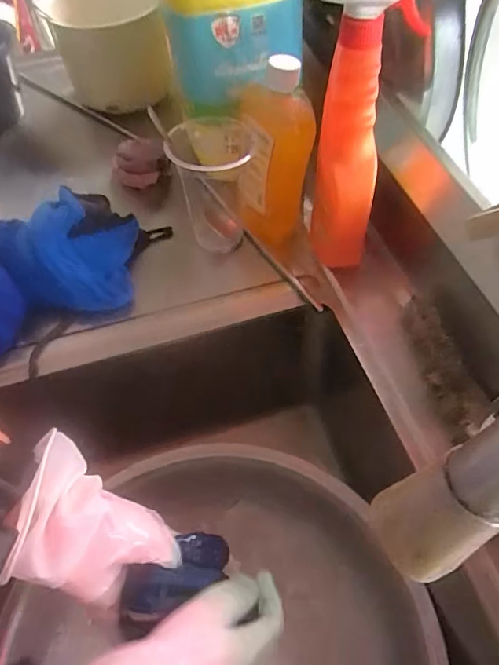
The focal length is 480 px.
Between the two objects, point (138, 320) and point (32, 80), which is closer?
point (138, 320)

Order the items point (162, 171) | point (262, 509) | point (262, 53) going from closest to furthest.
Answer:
point (262, 53)
point (262, 509)
point (162, 171)

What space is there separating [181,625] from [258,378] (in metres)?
0.315

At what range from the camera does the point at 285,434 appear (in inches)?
25.76

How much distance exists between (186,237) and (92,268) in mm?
122

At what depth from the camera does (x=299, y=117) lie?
0.439m

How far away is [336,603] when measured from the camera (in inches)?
19.48

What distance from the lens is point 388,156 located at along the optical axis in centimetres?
50.8

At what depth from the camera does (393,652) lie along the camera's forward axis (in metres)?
0.454

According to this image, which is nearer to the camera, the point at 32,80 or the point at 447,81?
the point at 447,81

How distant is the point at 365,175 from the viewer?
17.68 inches

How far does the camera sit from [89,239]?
49.0cm

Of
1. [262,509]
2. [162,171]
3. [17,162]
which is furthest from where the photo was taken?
[17,162]

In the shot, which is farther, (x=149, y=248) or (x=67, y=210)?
(x=149, y=248)

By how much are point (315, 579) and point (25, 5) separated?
1.763 meters

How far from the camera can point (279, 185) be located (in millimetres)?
528

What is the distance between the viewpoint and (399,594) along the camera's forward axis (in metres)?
0.470

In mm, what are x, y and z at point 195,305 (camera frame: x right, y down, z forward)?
(-55, -28, 492)

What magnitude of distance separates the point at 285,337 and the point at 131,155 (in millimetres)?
288

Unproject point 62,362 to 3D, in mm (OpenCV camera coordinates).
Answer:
(-176, 29, 458)

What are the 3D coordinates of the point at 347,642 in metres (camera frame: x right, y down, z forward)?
(0.100, 0.313, 0.474)

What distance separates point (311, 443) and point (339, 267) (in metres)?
0.251

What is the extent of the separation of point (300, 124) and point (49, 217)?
26.2 centimetres
